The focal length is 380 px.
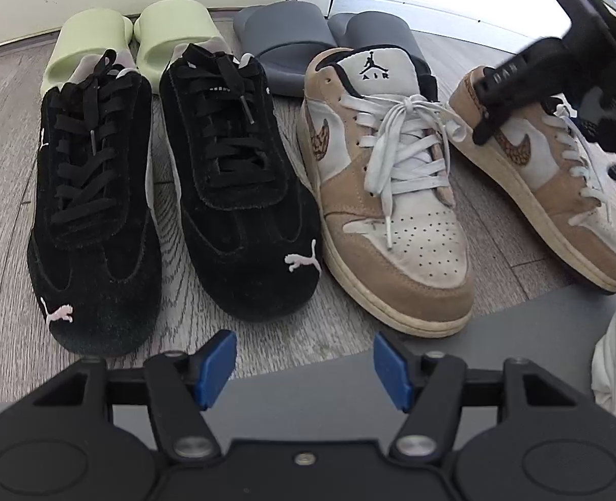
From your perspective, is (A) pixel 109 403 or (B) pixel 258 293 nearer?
(A) pixel 109 403

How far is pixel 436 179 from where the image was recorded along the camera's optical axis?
0.771ft

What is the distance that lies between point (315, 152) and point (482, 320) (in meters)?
0.171

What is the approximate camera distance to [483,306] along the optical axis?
0.249m

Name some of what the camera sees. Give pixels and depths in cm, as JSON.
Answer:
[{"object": "tan-and-white sneaker", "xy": [397, 206], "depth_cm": 22.8}]

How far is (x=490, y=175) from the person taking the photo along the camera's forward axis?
309 millimetres

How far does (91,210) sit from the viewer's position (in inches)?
7.35

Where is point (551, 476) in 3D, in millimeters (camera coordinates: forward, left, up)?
(45, -41, -38)

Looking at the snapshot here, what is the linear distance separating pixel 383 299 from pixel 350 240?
4.1cm

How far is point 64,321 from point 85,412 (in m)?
0.139

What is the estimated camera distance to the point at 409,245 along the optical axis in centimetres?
21.9

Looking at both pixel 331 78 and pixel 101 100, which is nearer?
pixel 101 100

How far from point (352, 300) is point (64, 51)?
15.13 inches

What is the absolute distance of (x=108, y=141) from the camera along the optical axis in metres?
0.201

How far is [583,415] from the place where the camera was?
0.057 meters

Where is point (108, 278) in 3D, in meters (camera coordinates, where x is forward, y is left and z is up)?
(0.182, 0.106, -0.015)

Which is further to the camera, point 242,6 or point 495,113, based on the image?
point 242,6

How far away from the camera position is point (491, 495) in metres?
0.044
